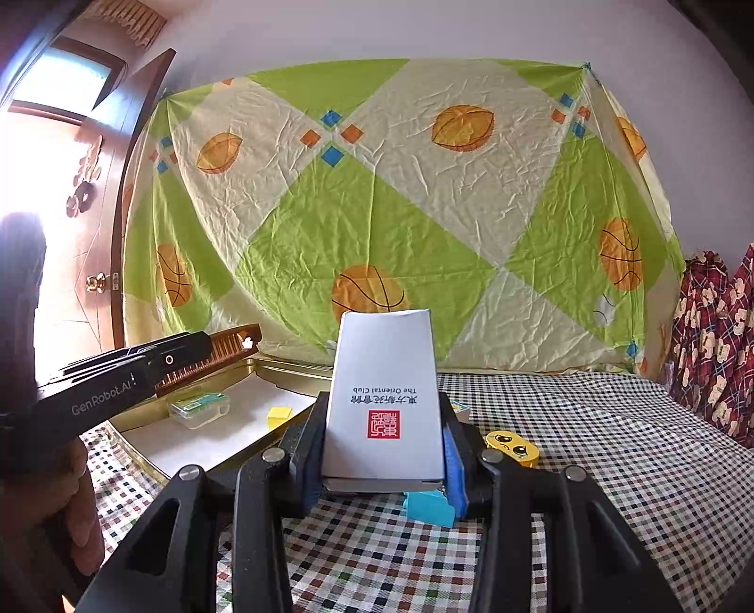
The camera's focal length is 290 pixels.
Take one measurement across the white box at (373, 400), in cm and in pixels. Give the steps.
Physical size ≈ 3.9 cm
Endpoints: (329, 401), (438, 400)
Size in the image = √((438 − 329)² + (401 − 400)²) = 109 px
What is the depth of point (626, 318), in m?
0.455
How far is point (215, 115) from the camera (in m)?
0.522
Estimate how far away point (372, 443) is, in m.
0.091
